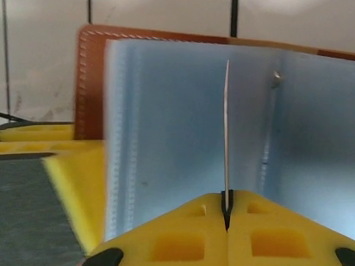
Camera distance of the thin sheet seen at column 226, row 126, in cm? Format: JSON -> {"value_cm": 11.6}
